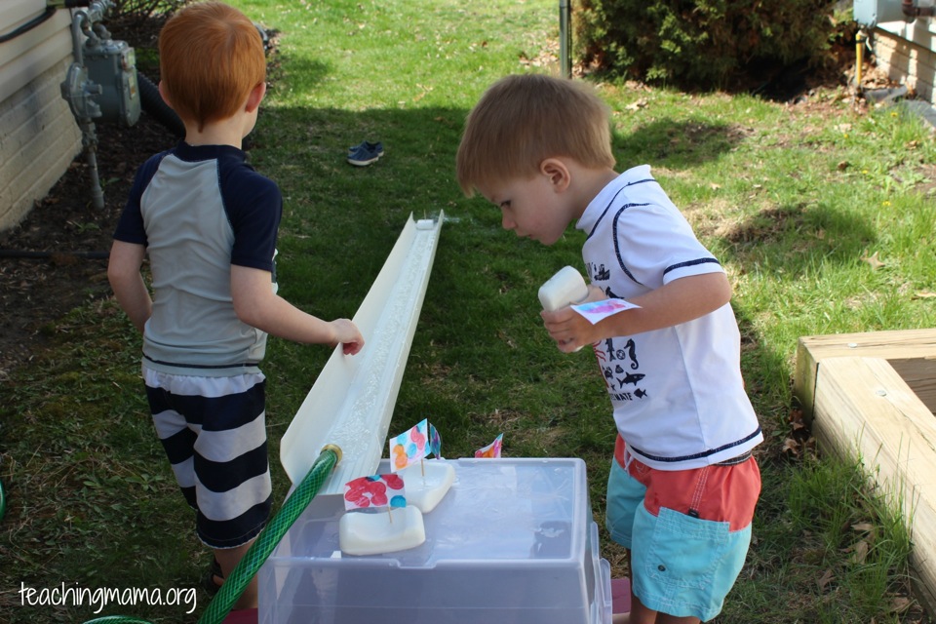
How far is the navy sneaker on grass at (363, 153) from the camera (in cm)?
659.8
